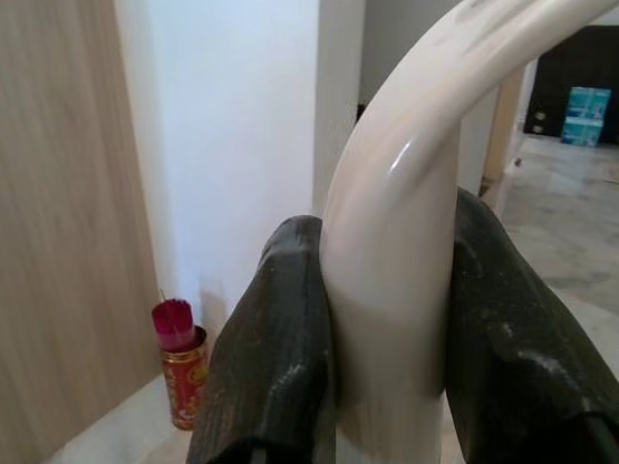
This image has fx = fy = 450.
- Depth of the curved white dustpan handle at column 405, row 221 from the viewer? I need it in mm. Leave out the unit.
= 58
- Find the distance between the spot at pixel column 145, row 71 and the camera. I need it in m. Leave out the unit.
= 0.854
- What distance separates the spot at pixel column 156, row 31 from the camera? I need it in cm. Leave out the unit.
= 80.8
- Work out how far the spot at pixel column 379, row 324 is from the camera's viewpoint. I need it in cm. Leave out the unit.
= 6.5
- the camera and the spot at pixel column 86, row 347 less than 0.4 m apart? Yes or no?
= no
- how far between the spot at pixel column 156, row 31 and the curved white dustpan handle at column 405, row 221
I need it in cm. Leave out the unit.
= 87.5
